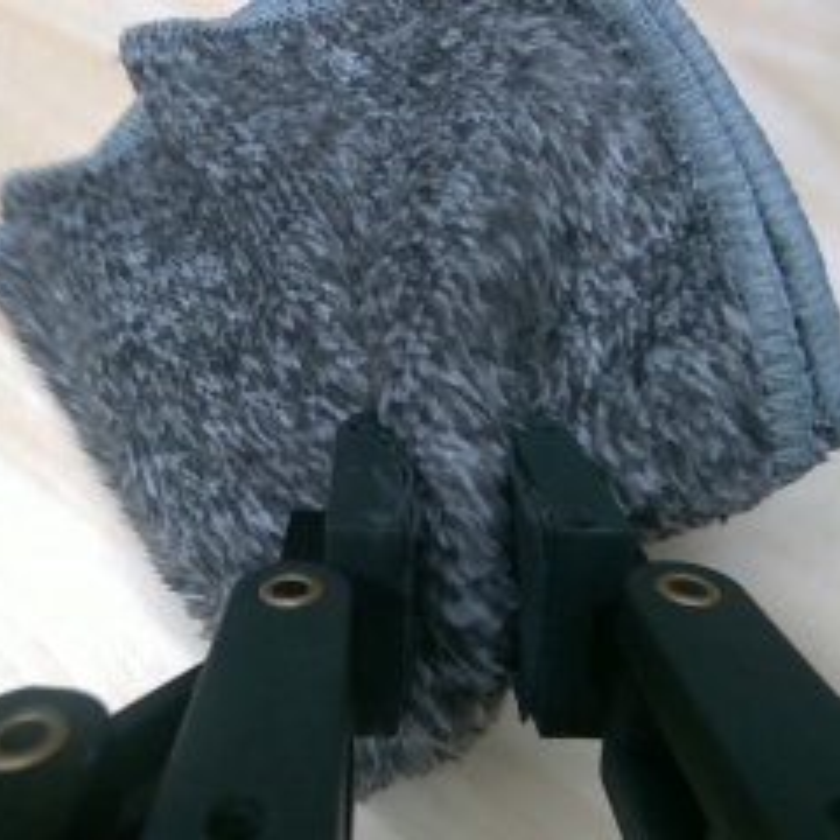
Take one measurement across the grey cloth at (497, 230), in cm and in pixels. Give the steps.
Actual size ≈ 11.3 cm
Edges: (132, 520), (714, 59)
Apparent size = √((714 − 132)² + (520 − 59)²) = 742 px
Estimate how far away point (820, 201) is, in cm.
15.8
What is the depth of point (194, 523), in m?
0.11
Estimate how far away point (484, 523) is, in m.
0.09
